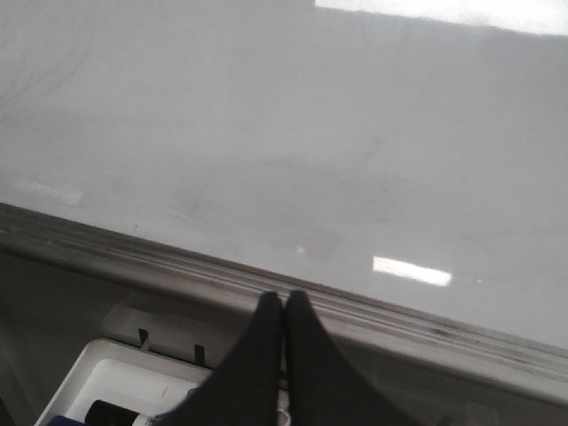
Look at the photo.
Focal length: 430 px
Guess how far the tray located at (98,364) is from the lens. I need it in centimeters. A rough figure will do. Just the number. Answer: 30
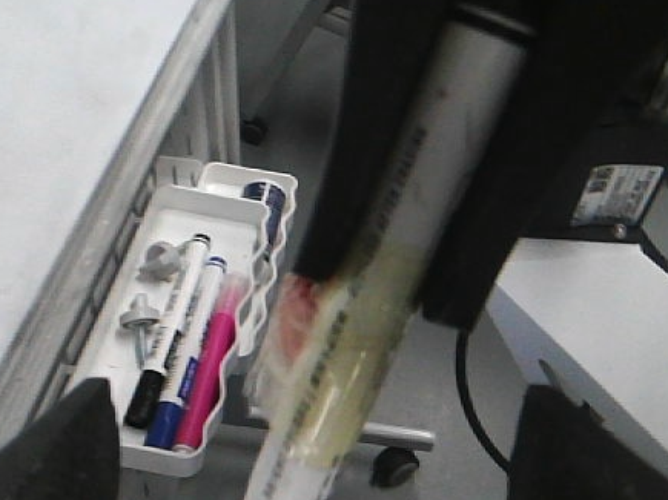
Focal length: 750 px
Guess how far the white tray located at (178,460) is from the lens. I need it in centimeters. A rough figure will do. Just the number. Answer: 41
